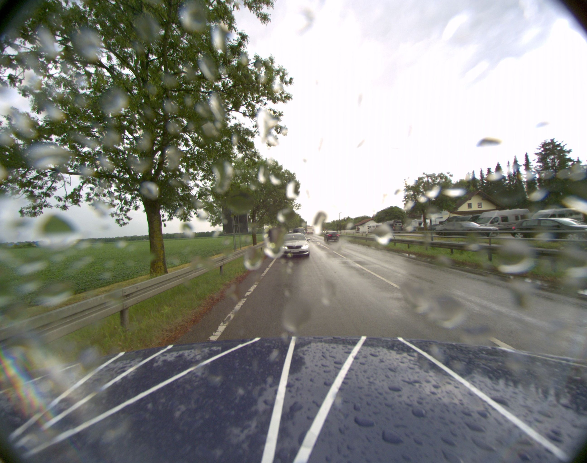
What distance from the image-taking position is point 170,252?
34.5m

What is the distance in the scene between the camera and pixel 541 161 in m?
41.0

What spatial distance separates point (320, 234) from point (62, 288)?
6072 cm

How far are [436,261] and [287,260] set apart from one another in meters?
7.39

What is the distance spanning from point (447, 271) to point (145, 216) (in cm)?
1396

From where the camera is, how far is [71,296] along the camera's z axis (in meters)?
10.8

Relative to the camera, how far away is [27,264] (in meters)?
28.2

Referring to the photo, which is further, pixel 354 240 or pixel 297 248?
pixel 354 240

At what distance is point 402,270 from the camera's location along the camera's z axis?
26.5ft

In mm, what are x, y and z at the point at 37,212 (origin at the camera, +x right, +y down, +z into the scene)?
(-8564, -713, 6849)

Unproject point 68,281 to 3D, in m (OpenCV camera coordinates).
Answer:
(-15.24, 3.23, 13.87)

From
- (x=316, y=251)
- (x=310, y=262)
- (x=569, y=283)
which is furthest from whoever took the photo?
(x=316, y=251)

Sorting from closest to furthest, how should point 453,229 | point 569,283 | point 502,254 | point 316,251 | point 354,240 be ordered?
point 569,283, point 502,254, point 316,251, point 453,229, point 354,240

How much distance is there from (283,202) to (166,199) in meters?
19.6

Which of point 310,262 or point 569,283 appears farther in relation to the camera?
point 310,262

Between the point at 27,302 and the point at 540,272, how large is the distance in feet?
66.8

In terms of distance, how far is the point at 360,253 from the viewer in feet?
45.5

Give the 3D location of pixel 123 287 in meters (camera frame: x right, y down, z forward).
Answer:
(-9.27, 2.89, 11.17)

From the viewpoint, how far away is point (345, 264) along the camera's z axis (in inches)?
388

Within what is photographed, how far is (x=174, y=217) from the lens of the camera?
10.2 metres

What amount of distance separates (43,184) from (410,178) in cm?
4016

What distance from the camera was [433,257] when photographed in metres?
10.5

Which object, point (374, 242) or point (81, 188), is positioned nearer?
point (81, 188)
